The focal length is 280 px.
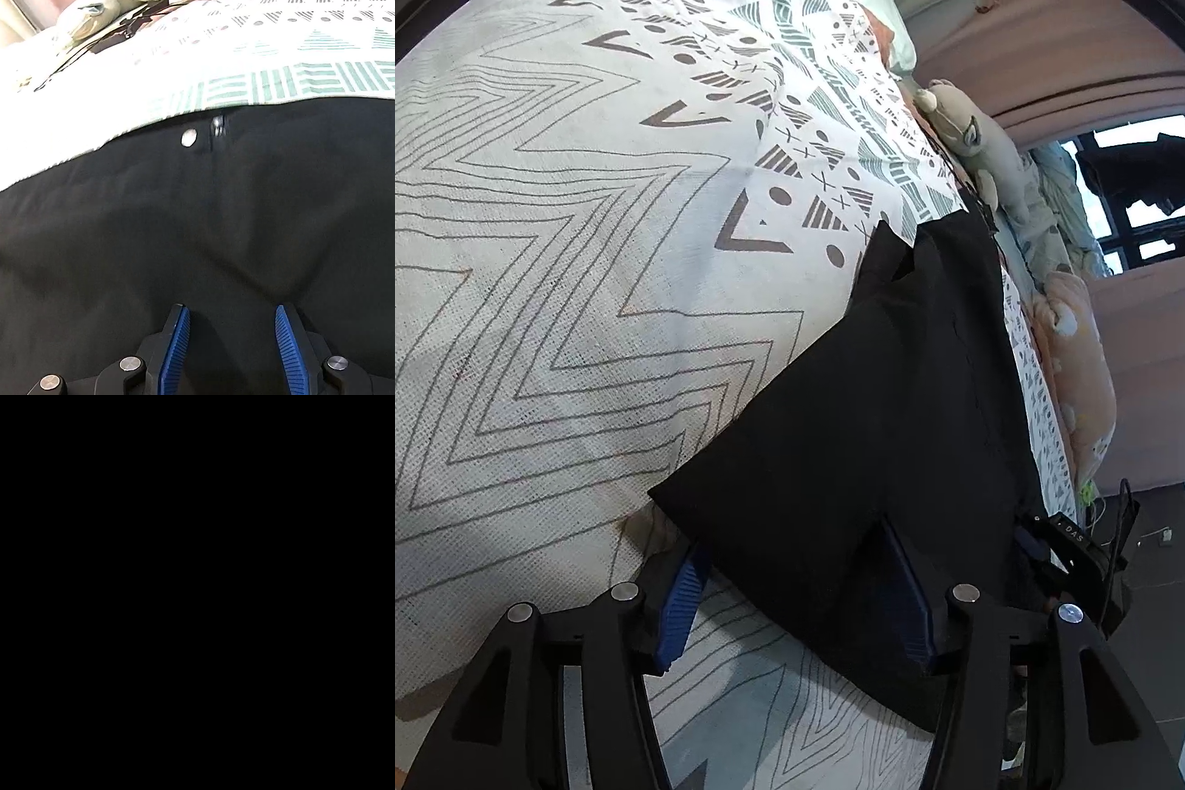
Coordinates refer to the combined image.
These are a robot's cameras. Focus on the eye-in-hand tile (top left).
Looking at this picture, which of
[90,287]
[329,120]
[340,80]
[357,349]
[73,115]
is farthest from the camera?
[73,115]

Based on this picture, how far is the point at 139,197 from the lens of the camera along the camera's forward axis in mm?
148

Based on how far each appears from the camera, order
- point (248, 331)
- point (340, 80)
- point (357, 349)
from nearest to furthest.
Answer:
point (357, 349), point (248, 331), point (340, 80)

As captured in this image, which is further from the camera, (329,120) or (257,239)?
(329,120)

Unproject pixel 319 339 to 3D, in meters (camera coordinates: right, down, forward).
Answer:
(0.040, 0.047, 0.076)

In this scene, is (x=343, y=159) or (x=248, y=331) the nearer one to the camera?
(x=248, y=331)

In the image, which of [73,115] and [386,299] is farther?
[73,115]

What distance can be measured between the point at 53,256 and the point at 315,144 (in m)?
0.165

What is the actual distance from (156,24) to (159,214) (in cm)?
45.0

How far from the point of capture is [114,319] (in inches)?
4.58

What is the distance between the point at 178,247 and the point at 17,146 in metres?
0.413

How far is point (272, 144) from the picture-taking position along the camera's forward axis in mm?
154

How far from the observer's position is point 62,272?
137mm

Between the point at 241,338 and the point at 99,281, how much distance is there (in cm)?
7.3

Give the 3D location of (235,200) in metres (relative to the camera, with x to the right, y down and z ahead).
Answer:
(0.019, 0.001, 0.136)

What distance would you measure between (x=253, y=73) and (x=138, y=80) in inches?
6.23

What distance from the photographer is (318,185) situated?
0.130 m

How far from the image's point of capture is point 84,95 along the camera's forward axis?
37.1 centimetres

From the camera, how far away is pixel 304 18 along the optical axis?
293 mm

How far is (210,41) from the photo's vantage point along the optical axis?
322 millimetres

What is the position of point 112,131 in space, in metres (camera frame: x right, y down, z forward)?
(-0.088, -0.070, 0.273)

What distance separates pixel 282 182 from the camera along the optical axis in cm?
13.6

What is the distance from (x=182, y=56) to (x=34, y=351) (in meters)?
0.342
